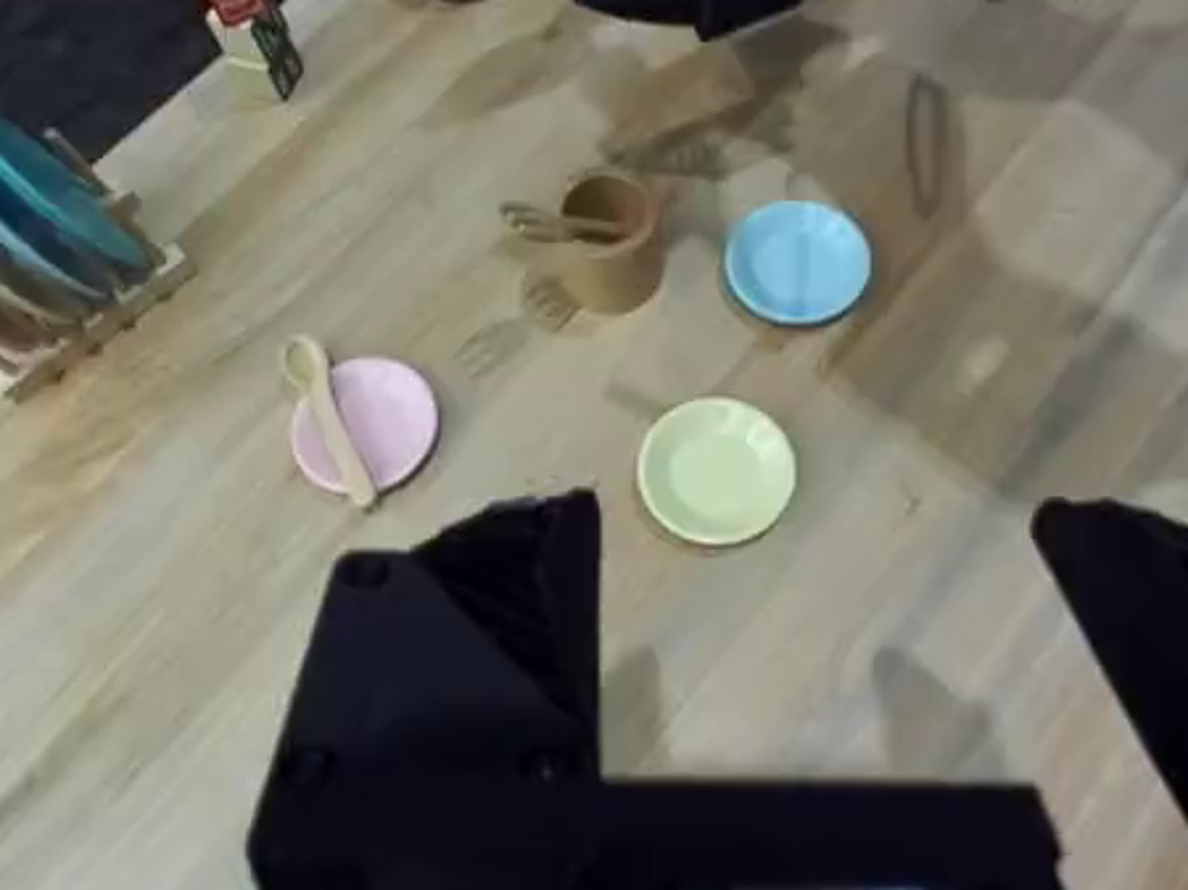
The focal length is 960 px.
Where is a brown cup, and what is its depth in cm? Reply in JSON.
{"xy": [613, 270], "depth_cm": 49.6}
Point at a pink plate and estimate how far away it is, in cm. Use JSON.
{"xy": [384, 394], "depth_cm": 52.7}
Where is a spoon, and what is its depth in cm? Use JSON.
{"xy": [302, 355], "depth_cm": 54.7}
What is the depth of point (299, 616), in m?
0.49
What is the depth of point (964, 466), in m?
0.49
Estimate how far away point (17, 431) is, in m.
0.54
